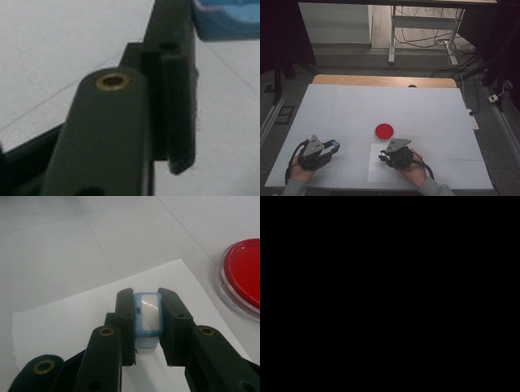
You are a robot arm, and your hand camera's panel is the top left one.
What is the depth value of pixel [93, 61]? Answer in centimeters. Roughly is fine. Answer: 19 cm
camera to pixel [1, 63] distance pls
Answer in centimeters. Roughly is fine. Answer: 20 cm
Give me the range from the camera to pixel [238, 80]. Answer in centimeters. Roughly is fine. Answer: 17 cm
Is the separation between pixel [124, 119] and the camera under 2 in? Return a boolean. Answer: false
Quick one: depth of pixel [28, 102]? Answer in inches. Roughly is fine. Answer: 7 in
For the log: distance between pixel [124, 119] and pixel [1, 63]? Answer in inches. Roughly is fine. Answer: 6 in
